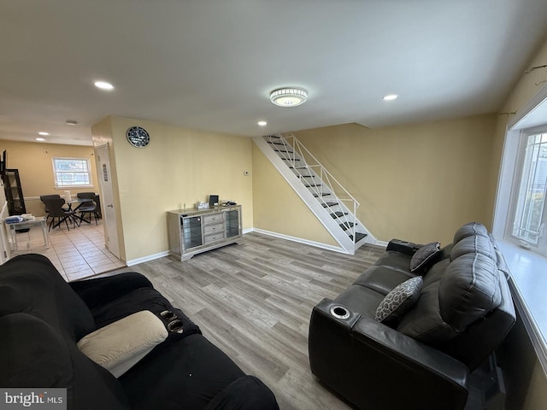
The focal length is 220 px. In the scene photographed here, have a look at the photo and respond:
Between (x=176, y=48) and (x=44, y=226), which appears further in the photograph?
(x=44, y=226)

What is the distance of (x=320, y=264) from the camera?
3.68 metres

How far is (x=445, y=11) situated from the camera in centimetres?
121

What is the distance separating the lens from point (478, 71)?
6.23 feet

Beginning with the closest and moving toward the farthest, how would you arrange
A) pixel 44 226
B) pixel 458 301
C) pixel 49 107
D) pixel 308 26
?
1. pixel 458 301
2. pixel 308 26
3. pixel 49 107
4. pixel 44 226

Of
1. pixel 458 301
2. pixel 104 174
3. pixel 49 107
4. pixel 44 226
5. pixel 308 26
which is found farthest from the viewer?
pixel 44 226

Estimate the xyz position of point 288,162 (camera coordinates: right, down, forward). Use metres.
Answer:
(0.35, -0.98, 5.09)

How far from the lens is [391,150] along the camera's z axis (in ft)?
13.8

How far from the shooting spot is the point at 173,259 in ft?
13.0

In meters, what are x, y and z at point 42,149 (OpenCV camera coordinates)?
(-6.89, -1.67, 6.54)

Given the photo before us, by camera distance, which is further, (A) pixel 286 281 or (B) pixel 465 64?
(A) pixel 286 281

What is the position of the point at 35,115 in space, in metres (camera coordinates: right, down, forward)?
(-3.56, -1.34, 3.28)

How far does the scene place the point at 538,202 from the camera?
2105mm

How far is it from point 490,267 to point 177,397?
73.1 inches

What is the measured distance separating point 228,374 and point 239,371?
0.07 meters

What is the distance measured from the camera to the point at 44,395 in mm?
635

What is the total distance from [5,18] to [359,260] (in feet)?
14.5

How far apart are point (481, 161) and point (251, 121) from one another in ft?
12.1

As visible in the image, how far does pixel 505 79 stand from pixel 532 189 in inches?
44.8

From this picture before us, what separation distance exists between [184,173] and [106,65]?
2.59m

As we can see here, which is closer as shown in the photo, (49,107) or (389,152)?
(49,107)

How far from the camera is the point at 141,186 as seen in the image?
371cm

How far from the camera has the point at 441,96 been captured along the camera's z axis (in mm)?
2473
